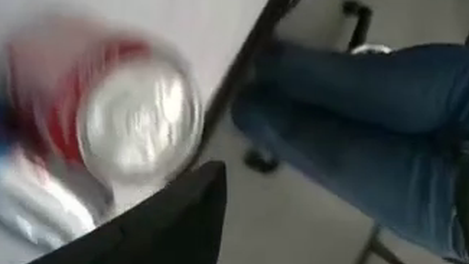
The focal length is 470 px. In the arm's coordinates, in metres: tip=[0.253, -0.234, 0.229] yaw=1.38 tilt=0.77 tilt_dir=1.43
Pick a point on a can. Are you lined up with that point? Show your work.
Can: pixel (104, 93)
Spot straight below the gripper: (133, 86)
Gap right in the image ≈ -0.011 m
Gap up in the image ≈ 0.000 m
Image right, in the arm's axes = (cos(yaw), sin(yaw)) = (cos(1.38), sin(1.38)) = (0.190, 0.982)
Image up, in the arm's axes = (-sin(yaw), cos(yaw)) = (-0.982, 0.190)
Move = gap right · image right + gap up · image up = -0.011 · (0.190, 0.982) + 0.000 · (-0.982, 0.190) = (-0.002, -0.011) m
New position = tip + move = (0.253, -0.234) + (-0.002, -0.011) = (0.251, -0.245) m
Distance to move = √((-0.002)² + (-0.011)²) = 0.011 m
Lined up (within 0.02 m)? 0.011 < 0.02, so yes
